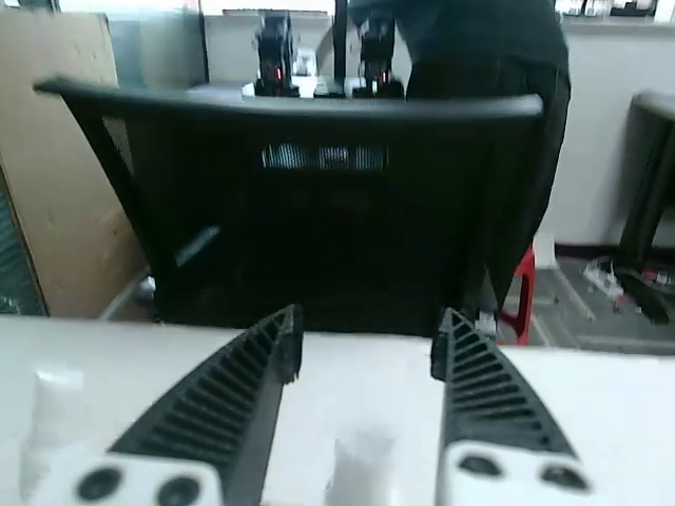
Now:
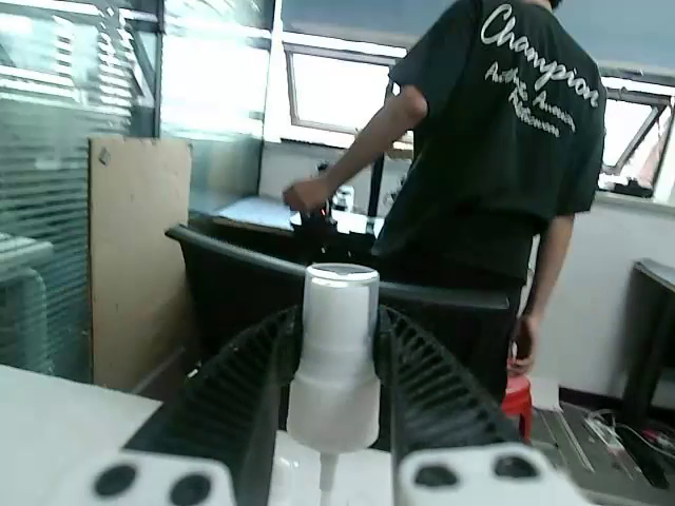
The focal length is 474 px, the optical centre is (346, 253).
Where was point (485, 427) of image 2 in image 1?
on the gripper
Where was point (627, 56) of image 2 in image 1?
out of view
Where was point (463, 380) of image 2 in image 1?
on the gripper
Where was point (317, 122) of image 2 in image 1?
out of view
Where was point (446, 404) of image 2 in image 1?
on the gripper
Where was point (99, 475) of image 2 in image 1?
on the gripper
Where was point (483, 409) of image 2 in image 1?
on the gripper
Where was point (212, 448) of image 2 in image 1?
on the gripper
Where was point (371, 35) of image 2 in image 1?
out of view
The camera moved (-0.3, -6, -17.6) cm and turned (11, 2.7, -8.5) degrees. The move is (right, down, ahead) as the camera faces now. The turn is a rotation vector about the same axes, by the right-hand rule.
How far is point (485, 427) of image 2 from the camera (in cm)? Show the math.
Match in image 1: it moves with the camera, so can't triangulate
Estimated depth: about 8.7 cm
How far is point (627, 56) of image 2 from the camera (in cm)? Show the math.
Match in image 1: out of view, so can't triangulate
Estimated depth: about 180.9 cm
